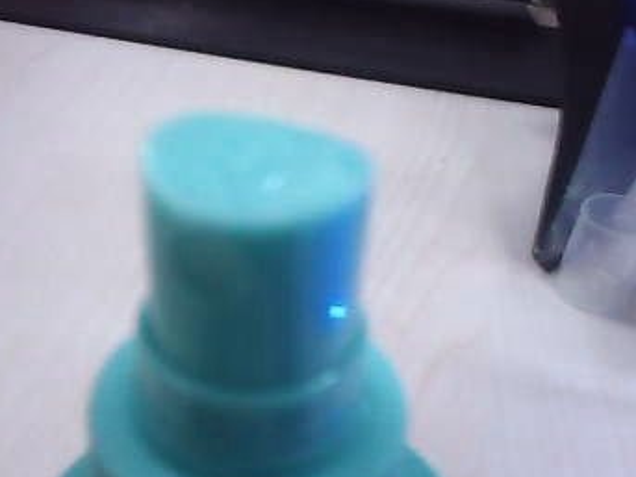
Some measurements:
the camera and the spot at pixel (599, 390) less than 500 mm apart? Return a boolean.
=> True
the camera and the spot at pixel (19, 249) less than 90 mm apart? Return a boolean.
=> False
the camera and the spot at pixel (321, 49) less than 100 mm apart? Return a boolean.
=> False
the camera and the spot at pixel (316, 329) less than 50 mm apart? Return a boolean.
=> False
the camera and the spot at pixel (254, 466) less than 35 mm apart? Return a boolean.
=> False
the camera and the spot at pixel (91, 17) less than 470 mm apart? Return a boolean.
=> True
